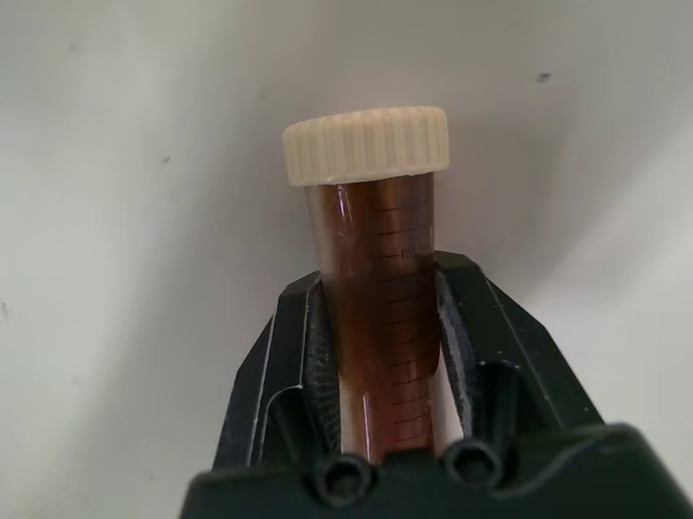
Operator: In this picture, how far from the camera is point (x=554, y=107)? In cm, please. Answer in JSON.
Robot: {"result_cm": 9.2}
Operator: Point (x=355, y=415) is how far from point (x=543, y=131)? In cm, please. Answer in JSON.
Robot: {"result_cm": 7.6}
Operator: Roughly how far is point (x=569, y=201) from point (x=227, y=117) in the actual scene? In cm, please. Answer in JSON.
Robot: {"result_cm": 8.2}
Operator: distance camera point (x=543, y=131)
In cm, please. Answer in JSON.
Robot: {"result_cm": 9.3}
